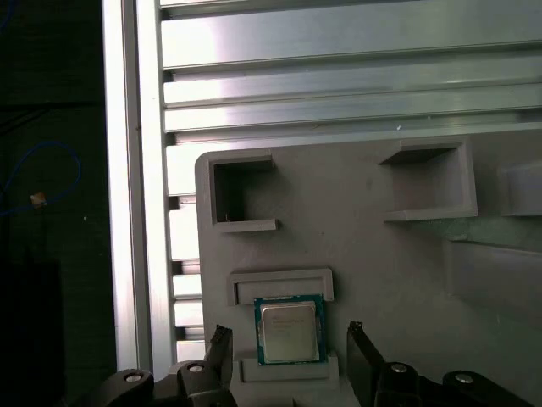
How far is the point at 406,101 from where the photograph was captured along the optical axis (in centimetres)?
20.3

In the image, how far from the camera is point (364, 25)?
205mm

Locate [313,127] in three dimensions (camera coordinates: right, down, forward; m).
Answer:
(0.026, -0.049, 0.206)

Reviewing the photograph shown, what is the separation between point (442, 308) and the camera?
0.627ft

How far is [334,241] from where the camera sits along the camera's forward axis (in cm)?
19.5

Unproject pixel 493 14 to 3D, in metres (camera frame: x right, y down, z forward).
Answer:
(0.135, -0.117, 0.202)

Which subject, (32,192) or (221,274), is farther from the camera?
(32,192)

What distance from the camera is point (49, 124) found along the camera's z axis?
42.97 inches

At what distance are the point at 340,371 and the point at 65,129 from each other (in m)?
1.20

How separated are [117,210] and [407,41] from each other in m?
0.21

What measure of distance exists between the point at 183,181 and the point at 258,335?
101 millimetres

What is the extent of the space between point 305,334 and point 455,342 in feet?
0.29

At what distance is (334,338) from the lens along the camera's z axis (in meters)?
0.19

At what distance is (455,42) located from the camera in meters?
0.20

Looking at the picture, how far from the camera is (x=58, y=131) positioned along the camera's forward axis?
109.0 centimetres

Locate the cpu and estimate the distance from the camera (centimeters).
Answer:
[290,331], 18.0 centimeters

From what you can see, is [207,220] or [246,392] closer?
[207,220]
